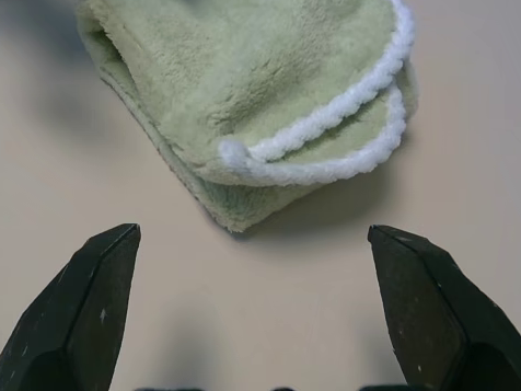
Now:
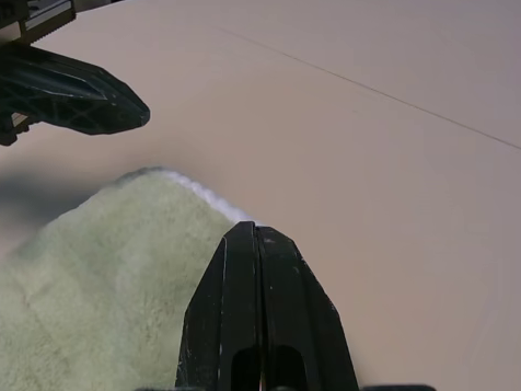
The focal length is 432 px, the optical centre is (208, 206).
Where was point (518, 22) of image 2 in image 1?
out of view
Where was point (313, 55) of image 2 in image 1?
out of view
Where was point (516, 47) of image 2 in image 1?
out of view
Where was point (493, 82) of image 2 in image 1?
out of view
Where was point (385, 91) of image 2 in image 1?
out of view
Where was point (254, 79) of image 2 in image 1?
out of view
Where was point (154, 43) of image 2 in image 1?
out of view
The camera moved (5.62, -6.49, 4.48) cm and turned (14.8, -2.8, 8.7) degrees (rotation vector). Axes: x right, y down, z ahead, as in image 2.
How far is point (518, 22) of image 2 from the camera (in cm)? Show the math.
Same point in image 1: out of view, so can't triangulate
Depth ≈ 49.8 cm
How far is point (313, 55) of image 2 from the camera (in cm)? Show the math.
Same point in image 1: out of view, so can't triangulate
Depth ≈ 45.3 cm
